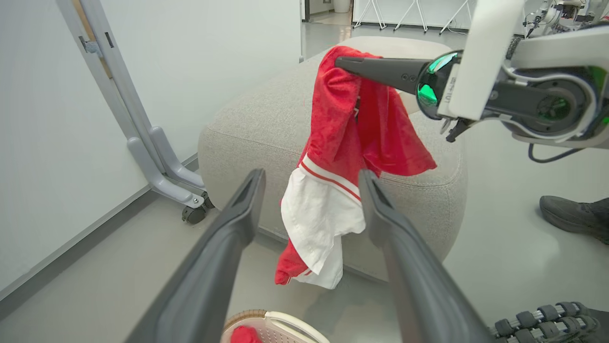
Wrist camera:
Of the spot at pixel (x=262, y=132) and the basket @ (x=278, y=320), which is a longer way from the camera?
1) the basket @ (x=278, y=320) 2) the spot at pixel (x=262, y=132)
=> 2
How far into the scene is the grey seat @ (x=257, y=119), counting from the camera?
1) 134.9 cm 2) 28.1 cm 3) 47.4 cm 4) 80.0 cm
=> 3
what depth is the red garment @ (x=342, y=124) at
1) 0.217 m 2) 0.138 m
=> 1
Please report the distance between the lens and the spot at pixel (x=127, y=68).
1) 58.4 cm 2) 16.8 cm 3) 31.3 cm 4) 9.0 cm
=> 1
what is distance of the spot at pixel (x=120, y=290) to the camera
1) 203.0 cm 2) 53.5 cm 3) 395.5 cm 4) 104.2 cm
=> 2
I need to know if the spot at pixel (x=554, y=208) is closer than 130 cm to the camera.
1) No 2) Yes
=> 2
